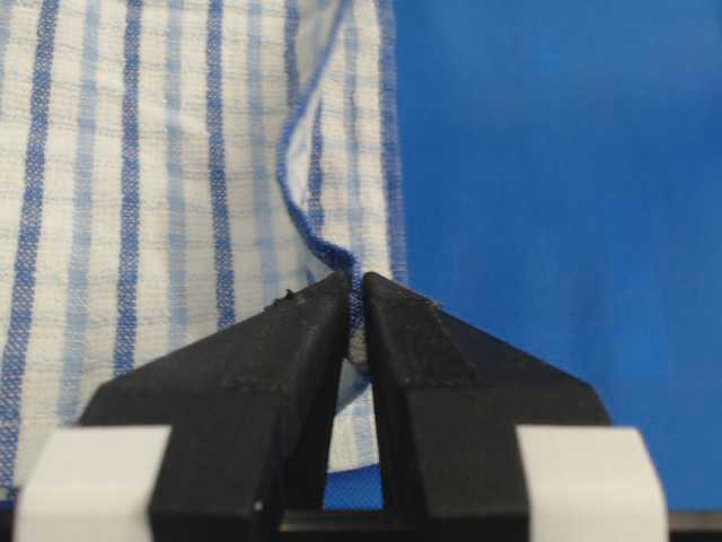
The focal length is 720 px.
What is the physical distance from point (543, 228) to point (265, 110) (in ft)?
0.353

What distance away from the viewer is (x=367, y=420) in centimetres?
21.9

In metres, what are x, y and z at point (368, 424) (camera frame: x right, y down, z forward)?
(0.006, 0.048, 0.218)

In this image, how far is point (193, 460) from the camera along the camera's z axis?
0.234ft

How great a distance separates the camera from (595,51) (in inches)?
11.69

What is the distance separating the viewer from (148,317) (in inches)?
8.25

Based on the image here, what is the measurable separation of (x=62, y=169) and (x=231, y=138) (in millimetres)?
54

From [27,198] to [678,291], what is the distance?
0.225 m

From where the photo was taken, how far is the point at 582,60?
29.4 centimetres

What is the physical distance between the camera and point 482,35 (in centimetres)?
28.5

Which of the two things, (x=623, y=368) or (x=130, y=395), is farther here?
(x=623, y=368)

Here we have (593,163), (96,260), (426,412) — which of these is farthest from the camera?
(593,163)

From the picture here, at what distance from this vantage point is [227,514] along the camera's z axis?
6.5cm

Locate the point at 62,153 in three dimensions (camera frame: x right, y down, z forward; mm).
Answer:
(-87, -35, 218)

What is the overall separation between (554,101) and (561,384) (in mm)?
221

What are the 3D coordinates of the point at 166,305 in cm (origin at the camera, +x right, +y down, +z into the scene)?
(-5.4, 1.2, 21.2)

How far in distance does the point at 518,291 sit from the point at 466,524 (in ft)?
0.621

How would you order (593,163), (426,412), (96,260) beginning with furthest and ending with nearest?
(593,163), (96,260), (426,412)

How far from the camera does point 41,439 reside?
0.190 m

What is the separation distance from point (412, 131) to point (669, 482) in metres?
0.148

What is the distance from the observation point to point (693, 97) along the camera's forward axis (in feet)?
0.986

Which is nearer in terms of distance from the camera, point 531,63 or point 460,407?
point 460,407

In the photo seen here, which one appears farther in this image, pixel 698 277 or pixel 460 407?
pixel 698 277
